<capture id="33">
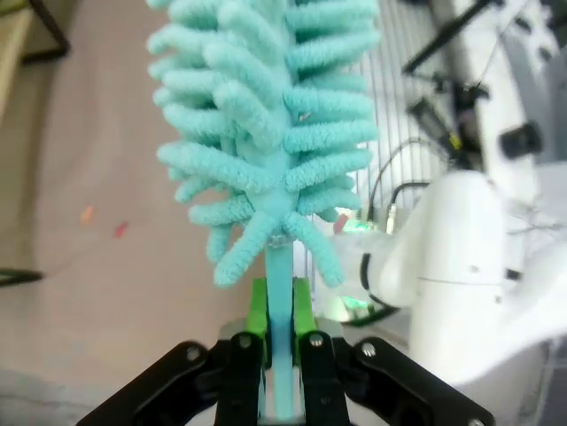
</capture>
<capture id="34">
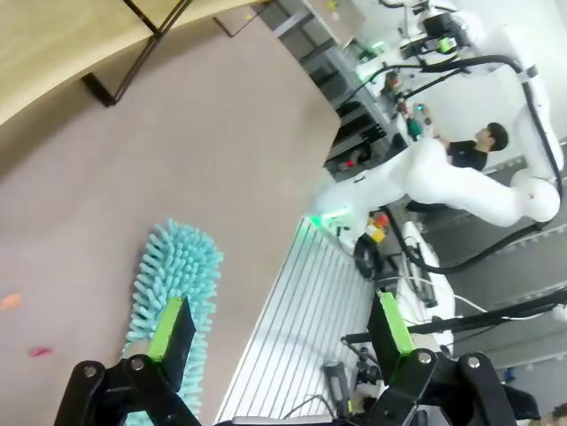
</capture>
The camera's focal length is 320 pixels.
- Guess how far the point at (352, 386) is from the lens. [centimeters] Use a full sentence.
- The z-distance from the camera to the point at (352, 386) is 84.2 cm.
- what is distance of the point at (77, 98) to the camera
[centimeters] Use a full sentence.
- The distance between the lens and the point at (77, 98) is 37.7 cm.
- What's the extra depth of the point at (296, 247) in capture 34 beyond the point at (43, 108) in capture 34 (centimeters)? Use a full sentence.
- Behind the point at (43, 108) in capture 34, at a greater camera distance, sits the point at (296, 247) in capture 34, by 52.4 cm.
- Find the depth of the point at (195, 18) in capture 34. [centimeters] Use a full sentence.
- The range from the camera to the point at (195, 18) in capture 34 is 36.9 cm.
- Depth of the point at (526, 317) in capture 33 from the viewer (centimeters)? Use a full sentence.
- The image puts the point at (526, 317) in capture 33 at a depth of 26.5 cm.
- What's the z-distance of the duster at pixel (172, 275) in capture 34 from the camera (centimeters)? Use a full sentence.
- From the look of it, the duster at pixel (172, 275) in capture 34 is 38.8 cm from the camera.
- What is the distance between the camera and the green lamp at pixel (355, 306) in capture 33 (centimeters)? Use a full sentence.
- The distance between the lens and the green lamp at pixel (355, 306) in capture 33 is 64.0 cm.
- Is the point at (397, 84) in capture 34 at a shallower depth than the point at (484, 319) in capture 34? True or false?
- false
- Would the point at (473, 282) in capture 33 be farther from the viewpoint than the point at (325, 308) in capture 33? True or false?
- false
